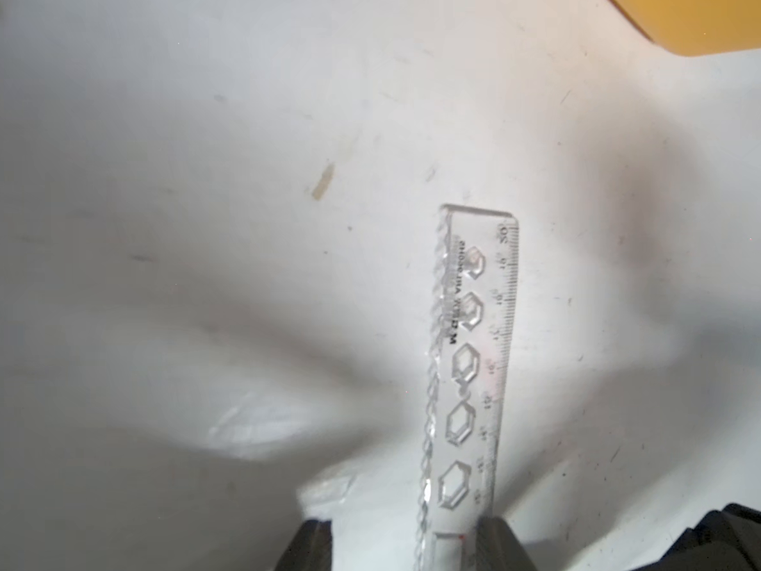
[INFO] the stencil ruler at [471, 347] side-to-side offset from the gripper axis: 1.8 cm right
[INFO] the stencil ruler at [471, 347] approach depth from the jaw tips: 4.2 cm
[INFO] gripper-frame vertical shift to the stencil ruler at [471, 347]: 1.8 cm up
